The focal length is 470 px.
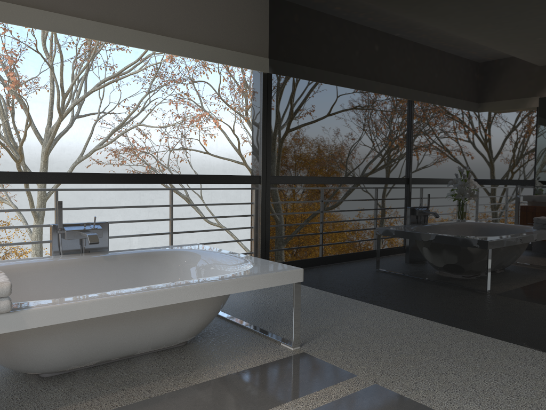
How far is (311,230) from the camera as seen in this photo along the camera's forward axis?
15.1 ft

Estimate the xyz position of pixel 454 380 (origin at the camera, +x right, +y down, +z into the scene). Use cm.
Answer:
(97, 96, 253)

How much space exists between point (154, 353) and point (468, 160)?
246 centimetres

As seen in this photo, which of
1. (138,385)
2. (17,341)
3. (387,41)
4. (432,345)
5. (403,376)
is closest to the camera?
(17,341)

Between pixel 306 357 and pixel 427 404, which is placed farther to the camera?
pixel 306 357

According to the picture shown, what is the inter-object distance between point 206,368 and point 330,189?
2221 millimetres

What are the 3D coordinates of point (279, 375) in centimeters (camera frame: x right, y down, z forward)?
(3, 95, 256)

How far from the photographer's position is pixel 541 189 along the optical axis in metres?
2.96

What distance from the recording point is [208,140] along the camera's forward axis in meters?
6.60

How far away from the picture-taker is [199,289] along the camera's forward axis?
249 cm

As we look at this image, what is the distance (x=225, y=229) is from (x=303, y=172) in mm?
4216

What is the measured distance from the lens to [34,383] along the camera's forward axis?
2425 millimetres

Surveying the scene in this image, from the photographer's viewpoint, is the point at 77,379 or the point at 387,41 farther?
the point at 387,41

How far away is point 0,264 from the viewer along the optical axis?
2.95 m

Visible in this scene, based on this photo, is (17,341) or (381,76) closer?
(17,341)

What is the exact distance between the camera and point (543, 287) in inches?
117

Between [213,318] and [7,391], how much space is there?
1153 millimetres

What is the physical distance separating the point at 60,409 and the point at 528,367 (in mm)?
2510

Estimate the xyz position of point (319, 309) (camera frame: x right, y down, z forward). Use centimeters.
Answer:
(38, 89, 384)

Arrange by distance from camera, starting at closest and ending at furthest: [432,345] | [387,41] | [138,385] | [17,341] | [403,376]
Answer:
[17,341] → [138,385] → [403,376] → [432,345] → [387,41]

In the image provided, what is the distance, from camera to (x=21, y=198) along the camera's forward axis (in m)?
5.08

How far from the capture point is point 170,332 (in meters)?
2.75

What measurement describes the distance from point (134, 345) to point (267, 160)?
2.85 metres
